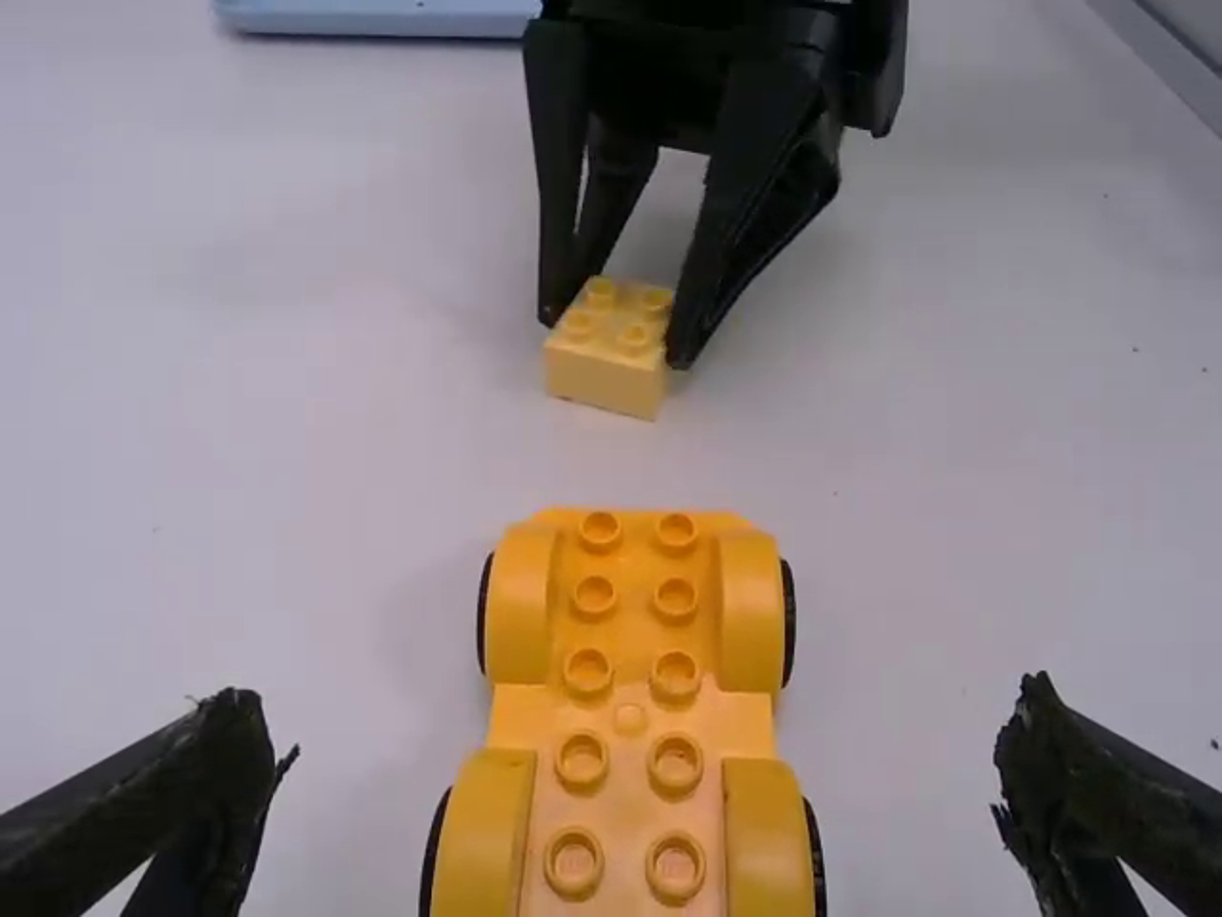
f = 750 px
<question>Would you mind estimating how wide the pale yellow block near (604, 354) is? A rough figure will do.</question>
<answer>3 cm</answer>
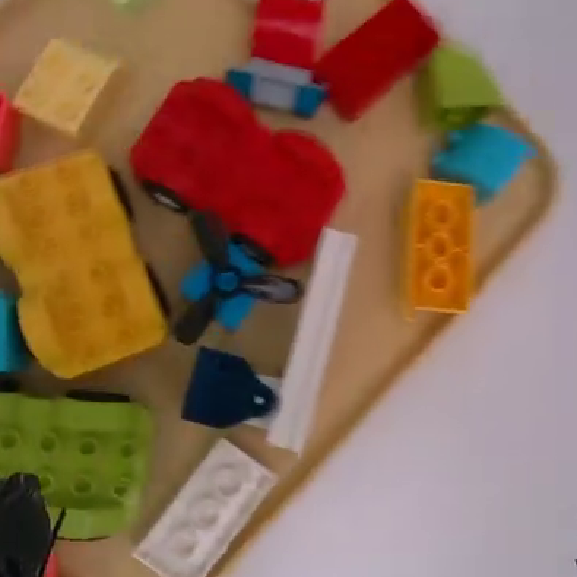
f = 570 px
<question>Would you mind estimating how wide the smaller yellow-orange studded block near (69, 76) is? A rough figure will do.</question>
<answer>3 cm</answer>
